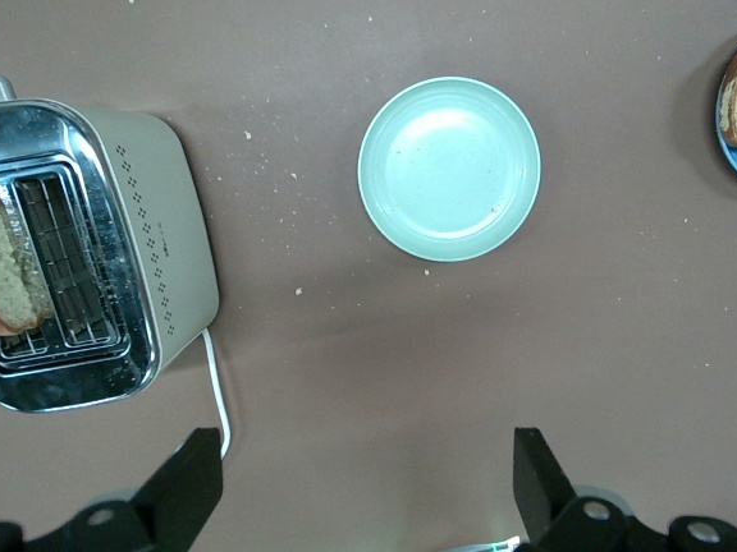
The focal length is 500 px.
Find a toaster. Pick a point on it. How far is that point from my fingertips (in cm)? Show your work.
Where the fingertips would meet: at (369, 437), depth ≈ 16.4 cm
Toaster: at (94, 184), depth ≈ 37.6 cm
Forward = object depth - fingertip depth = 37.6 - 16.4 = 21.2 cm
Right of the fingertips ≈ -22.4 cm
Down from the fingertips ≈ -11.3 cm
Distance = √(forward² + right² + down²) = √(21.2² + (-22.4)² + (-11.3)²) = 32.8 cm
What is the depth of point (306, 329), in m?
0.59
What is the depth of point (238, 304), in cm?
58.6
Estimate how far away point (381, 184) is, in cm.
55.7
